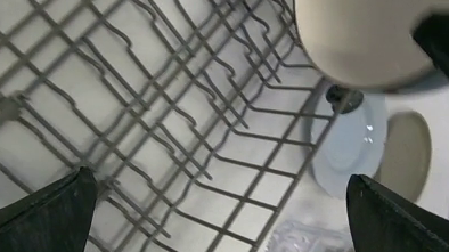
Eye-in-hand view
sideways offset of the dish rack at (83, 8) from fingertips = 100 mm left.
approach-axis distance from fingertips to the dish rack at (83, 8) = 169 mm.
